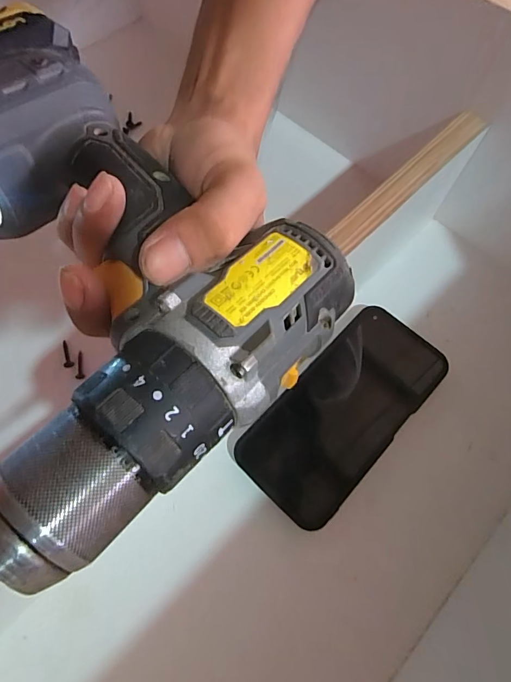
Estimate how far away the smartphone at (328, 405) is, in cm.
30.2
